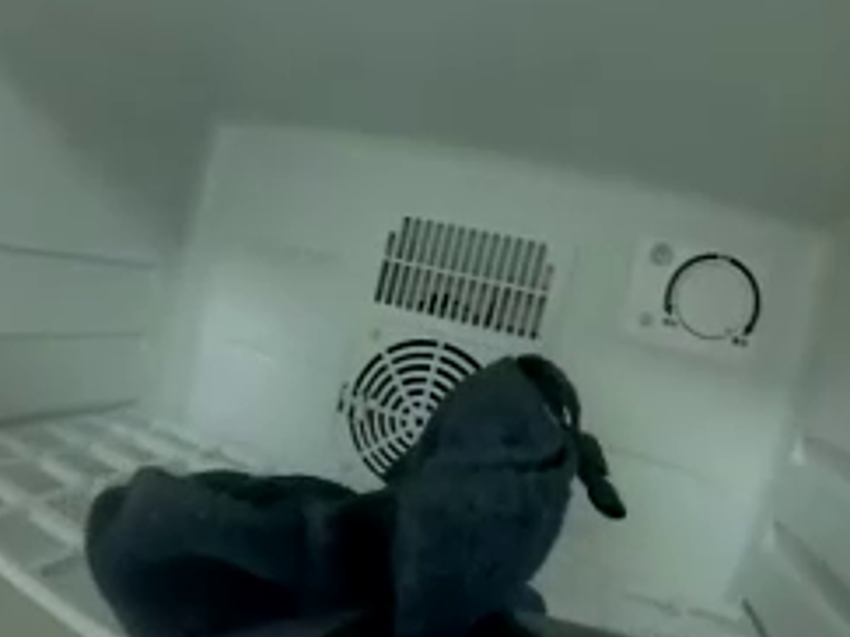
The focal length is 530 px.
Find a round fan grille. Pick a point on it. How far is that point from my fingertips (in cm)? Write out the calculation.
Where the fingertips would meet: pixel (407, 599), depth ≈ 10.7 cm
Round fan grille: pixel (400, 393), depth ≈ 26.2 cm
Ahead = object depth - fingertip depth = 26.2 - 10.7 = 15.5 cm
Right of the fingertips ≈ -1.3 cm
Down from the fingertips ≈ -3.2 cm
Straight-line distance = sqrt(ahead^2 + right^2 + down^2) = sqrt(15.5^2 + (-1.3)^2 + (-3.2)^2) = 15.9 cm
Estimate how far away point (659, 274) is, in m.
0.238
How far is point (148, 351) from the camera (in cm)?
29.5
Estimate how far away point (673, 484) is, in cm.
23.9
